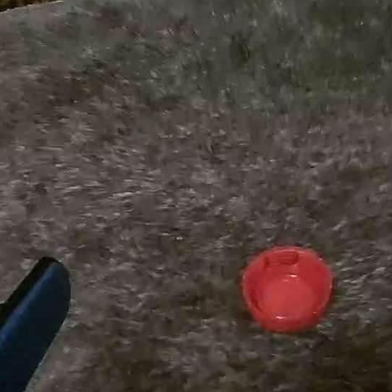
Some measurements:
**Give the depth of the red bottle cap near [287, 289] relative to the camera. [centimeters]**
14.3 centimeters

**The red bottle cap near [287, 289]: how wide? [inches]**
1.2 inches

